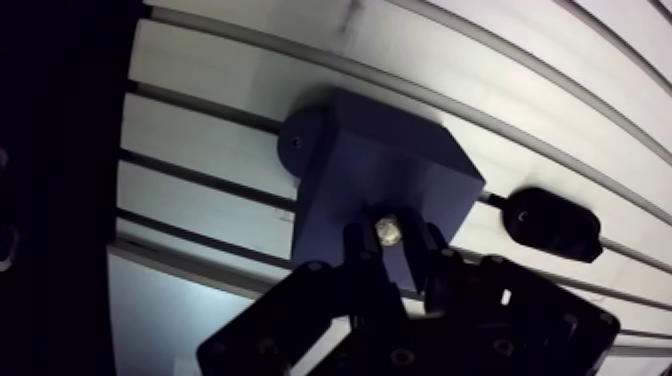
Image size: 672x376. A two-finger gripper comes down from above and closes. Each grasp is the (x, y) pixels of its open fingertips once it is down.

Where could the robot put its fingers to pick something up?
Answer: [[542, 255], [572, 194]]

